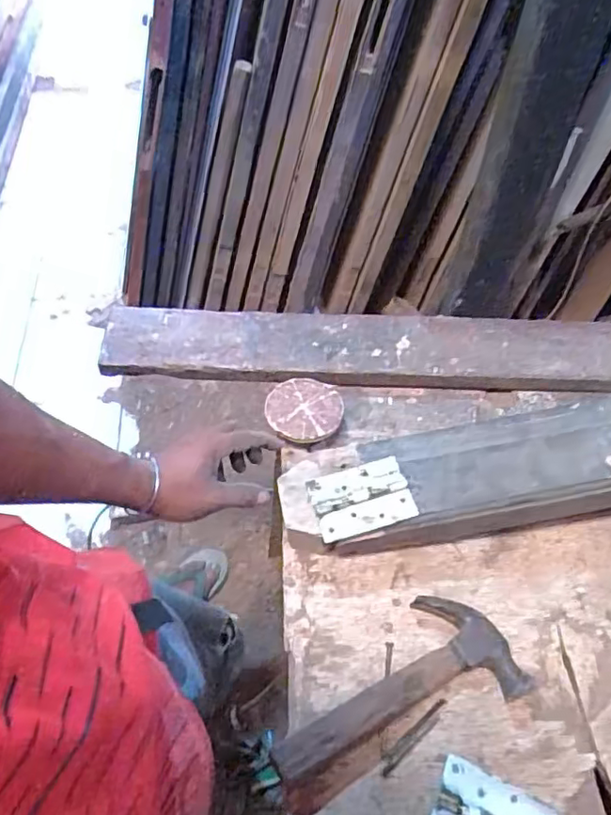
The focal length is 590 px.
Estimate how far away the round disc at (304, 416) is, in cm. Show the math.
Endpoints: (263, 412), (344, 412)
Actual size ≈ 9.7 cm
Size in pixels = 344 − 263 = 81 px
Distance = focal length × actual size / size in pixels = 590 × 9.7 / 81 = 70.7 cm
